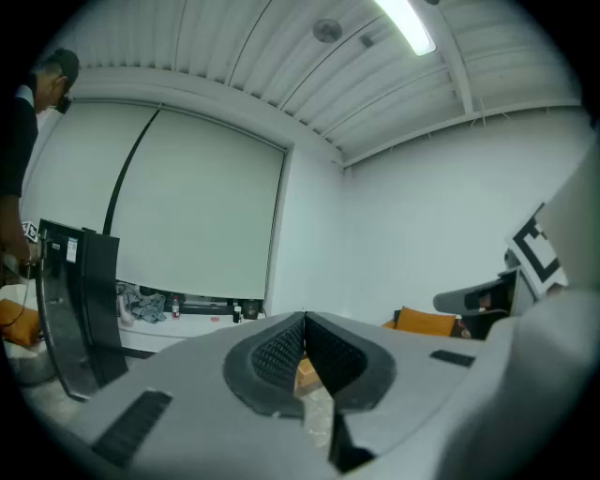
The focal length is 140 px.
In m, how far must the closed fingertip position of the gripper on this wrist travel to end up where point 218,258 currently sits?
1.454

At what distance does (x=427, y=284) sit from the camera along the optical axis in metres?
1.112

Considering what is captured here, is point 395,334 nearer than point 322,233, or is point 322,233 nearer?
point 395,334

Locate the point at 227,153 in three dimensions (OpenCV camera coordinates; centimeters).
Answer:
(-87.7, -102.7, 139.5)

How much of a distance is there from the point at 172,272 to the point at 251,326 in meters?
1.558

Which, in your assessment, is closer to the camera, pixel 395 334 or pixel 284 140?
pixel 395 334

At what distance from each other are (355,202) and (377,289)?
1277mm

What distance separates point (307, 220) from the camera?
1.727 meters

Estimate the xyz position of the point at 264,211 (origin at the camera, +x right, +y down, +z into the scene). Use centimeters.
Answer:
(-43.5, -34.0, 160.4)

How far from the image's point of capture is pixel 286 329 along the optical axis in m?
0.079

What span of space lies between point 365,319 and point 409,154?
222.1 cm

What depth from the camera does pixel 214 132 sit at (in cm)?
130.1

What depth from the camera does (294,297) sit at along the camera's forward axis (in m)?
1.537

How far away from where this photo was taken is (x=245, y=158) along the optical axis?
4.965 feet

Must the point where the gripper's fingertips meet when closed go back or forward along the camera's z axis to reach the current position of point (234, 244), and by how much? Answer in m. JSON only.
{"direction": "forward", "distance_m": 1.278}

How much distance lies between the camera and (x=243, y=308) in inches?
55.50

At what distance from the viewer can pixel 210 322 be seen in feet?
3.612

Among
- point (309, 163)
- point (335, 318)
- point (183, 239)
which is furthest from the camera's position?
point (309, 163)

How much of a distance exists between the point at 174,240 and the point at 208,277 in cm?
48.5

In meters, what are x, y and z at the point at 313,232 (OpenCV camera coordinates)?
(0.145, -0.094, 1.762)

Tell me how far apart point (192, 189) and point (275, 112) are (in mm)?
1436

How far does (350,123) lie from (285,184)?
1.253 metres

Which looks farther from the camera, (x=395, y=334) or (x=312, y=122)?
(x=312, y=122)

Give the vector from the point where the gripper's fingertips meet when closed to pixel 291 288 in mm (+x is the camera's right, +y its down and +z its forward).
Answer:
(-130, 480, 1414)

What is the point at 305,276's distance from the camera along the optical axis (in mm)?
1638

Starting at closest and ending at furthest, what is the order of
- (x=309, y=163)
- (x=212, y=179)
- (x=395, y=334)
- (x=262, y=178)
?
(x=395, y=334) → (x=212, y=179) → (x=262, y=178) → (x=309, y=163)

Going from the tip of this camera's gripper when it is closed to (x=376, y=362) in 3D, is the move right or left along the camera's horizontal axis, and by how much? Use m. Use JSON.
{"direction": "right", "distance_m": 0.023}
